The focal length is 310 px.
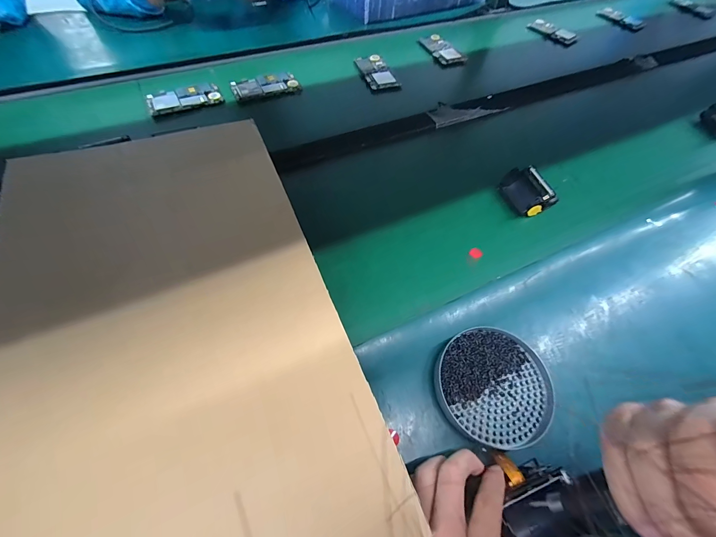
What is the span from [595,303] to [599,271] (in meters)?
0.053

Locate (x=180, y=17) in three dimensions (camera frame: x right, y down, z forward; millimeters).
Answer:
(-423, -598, 735)

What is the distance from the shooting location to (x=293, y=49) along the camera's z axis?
0.652 m

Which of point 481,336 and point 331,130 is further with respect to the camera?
point 331,130

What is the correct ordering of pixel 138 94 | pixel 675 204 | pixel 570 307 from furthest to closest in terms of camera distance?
pixel 138 94 → pixel 675 204 → pixel 570 307

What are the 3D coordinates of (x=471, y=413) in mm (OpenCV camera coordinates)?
(111, 142, 303)

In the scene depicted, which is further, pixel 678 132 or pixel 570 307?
pixel 678 132

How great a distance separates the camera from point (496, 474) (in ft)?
0.884

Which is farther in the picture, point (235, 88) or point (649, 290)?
point (235, 88)

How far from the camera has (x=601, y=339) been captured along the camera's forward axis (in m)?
0.361

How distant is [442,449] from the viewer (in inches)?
11.68

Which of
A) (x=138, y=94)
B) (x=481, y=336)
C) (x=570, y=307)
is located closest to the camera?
(x=481, y=336)

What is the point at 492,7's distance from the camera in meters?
0.823

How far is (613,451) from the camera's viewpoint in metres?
0.170

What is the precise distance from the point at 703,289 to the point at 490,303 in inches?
11.64

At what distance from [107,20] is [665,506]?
1079 millimetres

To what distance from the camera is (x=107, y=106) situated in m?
0.543

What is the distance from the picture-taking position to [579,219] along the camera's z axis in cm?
45.7

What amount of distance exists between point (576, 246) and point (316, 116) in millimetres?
530

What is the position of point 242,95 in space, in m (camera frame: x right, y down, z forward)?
(-0.214, -0.318, 0.569)

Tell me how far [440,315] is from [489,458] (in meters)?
0.145

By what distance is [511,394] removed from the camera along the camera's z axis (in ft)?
1.032

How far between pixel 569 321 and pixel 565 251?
106 millimetres
